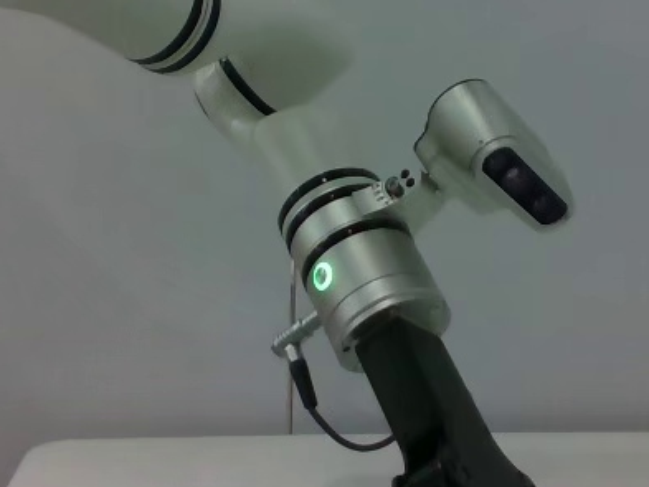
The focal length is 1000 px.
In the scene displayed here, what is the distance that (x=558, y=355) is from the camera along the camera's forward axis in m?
0.821

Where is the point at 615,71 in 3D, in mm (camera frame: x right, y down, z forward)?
(228, -135, 773)

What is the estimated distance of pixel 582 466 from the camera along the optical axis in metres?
0.760

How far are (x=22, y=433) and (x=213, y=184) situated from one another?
24.3 cm

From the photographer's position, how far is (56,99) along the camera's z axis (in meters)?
0.744

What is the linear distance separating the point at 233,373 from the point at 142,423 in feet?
0.262

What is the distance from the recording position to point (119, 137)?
2.472 feet

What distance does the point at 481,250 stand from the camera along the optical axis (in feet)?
2.610

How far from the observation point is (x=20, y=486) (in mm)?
704

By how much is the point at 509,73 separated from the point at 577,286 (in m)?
0.184

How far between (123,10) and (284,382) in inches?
16.34

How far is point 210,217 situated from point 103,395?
16.3cm

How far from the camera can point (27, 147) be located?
75.0cm

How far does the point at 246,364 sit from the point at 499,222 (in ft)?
0.754

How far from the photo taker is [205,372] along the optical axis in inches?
31.40

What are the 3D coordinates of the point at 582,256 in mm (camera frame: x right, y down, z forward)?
(209, 11, 804)

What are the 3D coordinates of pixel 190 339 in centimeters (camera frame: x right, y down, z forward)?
(-10.4, 7.4, 79.1)

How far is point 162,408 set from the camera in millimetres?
801
